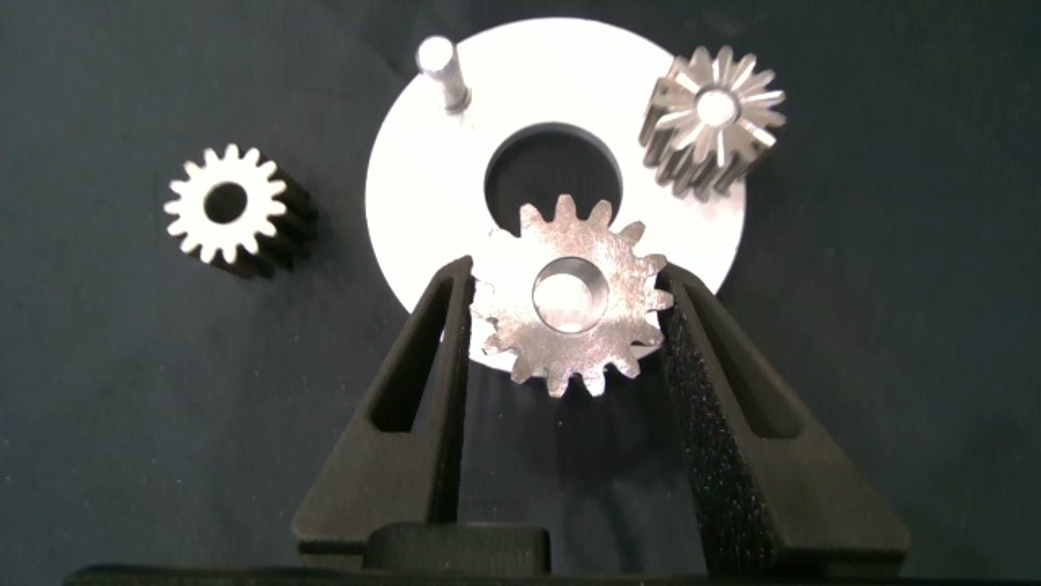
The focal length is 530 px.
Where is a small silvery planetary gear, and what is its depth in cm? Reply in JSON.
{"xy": [570, 298], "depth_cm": 11.7}
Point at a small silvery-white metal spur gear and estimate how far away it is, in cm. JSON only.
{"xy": [244, 212], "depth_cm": 17.7}
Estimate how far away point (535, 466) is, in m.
0.183
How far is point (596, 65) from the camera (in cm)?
20.2
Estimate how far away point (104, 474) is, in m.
0.185
